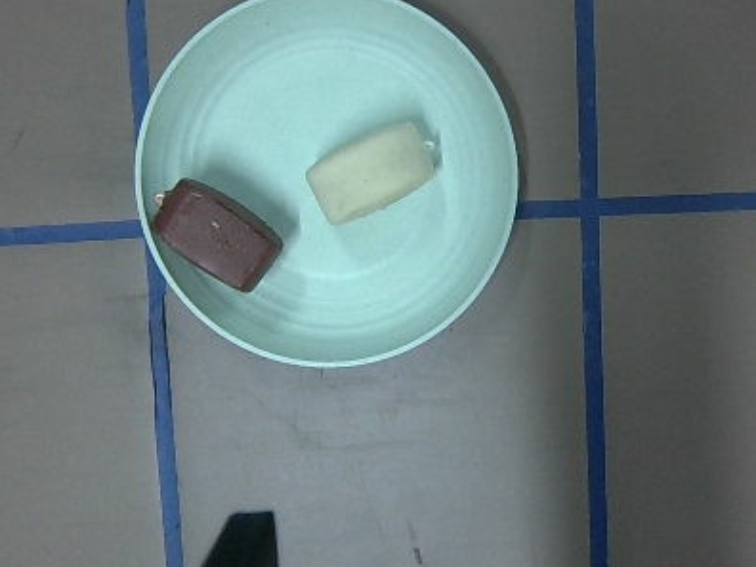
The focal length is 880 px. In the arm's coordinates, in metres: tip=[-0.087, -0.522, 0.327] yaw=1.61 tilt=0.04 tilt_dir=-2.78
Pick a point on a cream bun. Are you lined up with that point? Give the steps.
Cream bun: pixel (367, 172)
Where the gripper would land: (502, 273)
Error right in the image ≈ -0.069 m
Error up in the image ≈ 0.058 m
Image right, in the arm's axes = (cos(yaw), sin(yaw)) = (cos(1.61), sin(1.61)) = (-0.039, 0.999)
Image up, in the arm's axes = (-sin(yaw), cos(yaw)) = (-0.999, -0.039)
Move = error right * image right + error up * image up = -0.069 * (-0.039, 0.999) + 0.058 * (-0.999, -0.039) = (-0.055, -0.071) m
Goal = tip + move = (-0.087, -0.522) + (-0.055, -0.071) = (-0.142, -0.593) m
Distance to move = sqrt((-0.055)^2 + (-0.071)^2) = 0.090 m
Lined up (within 0.02 m)? 0.090 >= 0.02, so no
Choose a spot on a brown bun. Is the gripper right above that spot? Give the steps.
Brown bun: pixel (216, 231)
Where the gripper would land: (502, 273)
Error right in the image ≈ -0.145 m
Error up in the image ≈ 0.029 m
Image right, in the arm's axes = (cos(yaw), sin(yaw)) = (cos(1.61), sin(1.61)) = (-0.039, 0.999)
Image up, in the arm's axes = (-sin(yaw), cos(yaw)) = (-0.999, -0.039)
Move = error right * image right + error up * image up = -0.145 * (-0.039, 0.999) + 0.029 * (-0.999, -0.039) = (-0.023, -0.146) m
Goal = tip + move = (-0.087, -0.522) + (-0.023, -0.146) = (-0.110, -0.668) m
Distance to move = sqrt((-0.023)^2 + (-0.146)^2) = 0.148 m
Lined up (within 0.02 m)? 0.148 >= 0.02, so no
